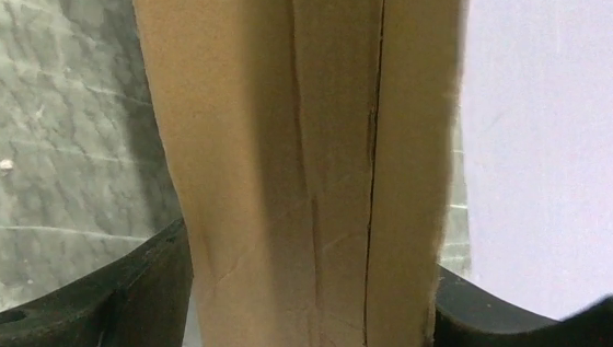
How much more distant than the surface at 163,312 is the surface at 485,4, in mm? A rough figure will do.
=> 414 mm
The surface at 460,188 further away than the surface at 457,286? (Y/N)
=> Y
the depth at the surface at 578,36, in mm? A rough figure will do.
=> 470 mm
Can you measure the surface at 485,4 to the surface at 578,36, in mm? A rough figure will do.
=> 103 mm
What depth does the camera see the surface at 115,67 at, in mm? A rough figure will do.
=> 249 mm
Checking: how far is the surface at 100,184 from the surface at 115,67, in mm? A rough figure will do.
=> 62 mm
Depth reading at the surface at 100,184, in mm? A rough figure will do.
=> 245 mm
